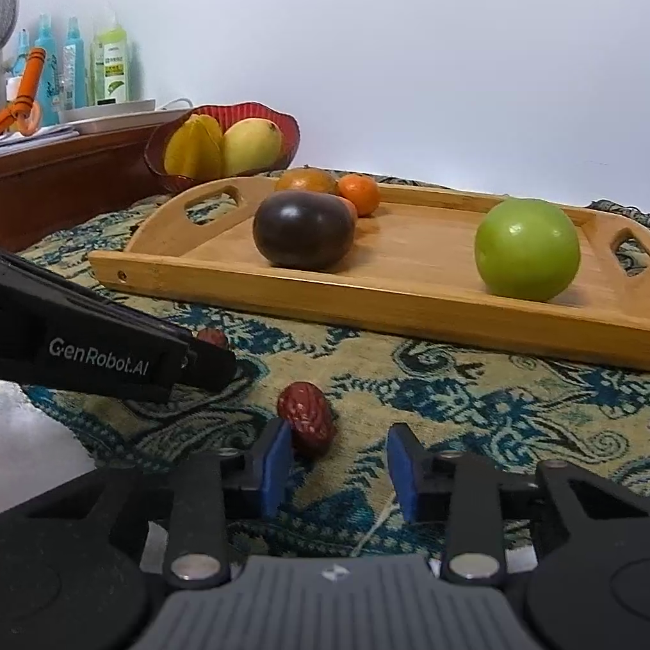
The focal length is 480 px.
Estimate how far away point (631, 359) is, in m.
0.208
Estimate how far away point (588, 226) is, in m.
0.399
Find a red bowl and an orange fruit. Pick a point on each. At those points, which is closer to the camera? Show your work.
Red bowl: pixel (152, 153), depth: about 61.0 cm
Orange fruit: pixel (365, 185), depth: about 40.6 cm
Depths: 40.6 < 61.0
Answer: orange fruit
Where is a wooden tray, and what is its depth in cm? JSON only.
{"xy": [376, 292], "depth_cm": 23.7}
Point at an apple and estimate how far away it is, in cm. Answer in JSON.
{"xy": [526, 240], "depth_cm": 22.9}
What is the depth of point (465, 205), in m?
0.443
